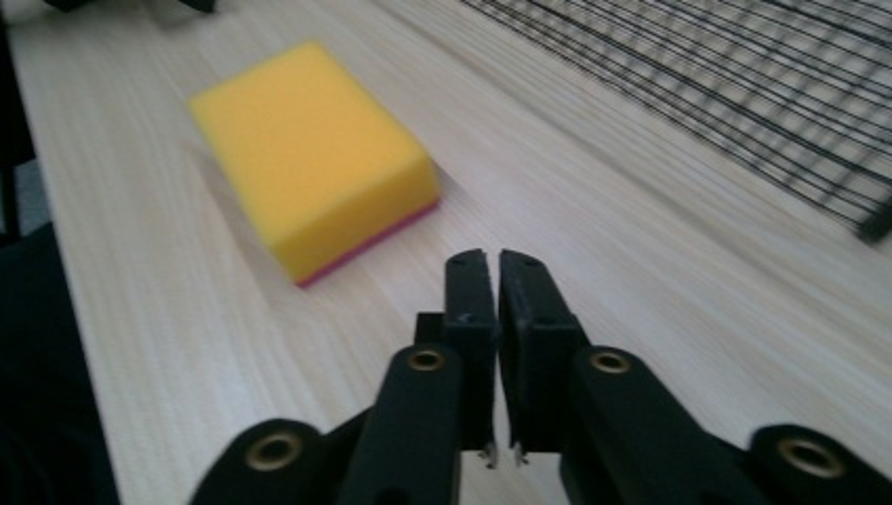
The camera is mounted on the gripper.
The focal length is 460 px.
| the sponge seen at (312,154) - width (m) | 0.07 |
